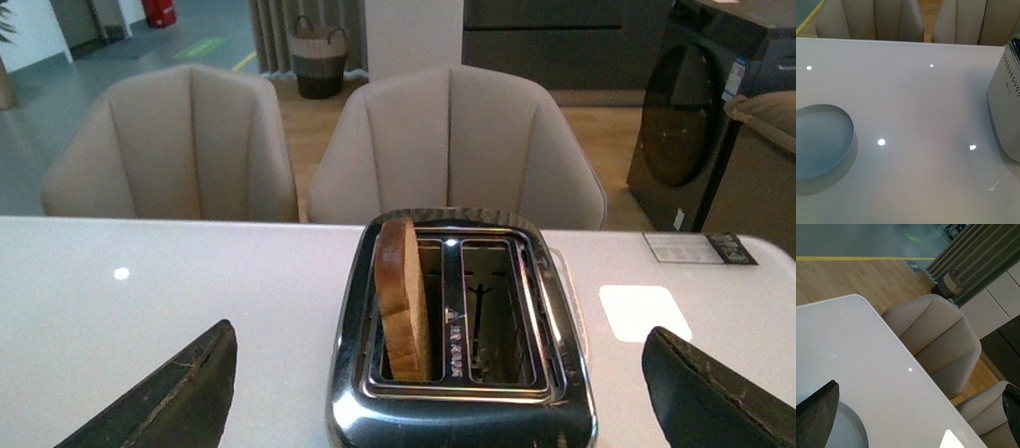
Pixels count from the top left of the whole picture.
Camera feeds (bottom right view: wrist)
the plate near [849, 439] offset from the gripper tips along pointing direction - 19.5 cm
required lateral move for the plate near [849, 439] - left
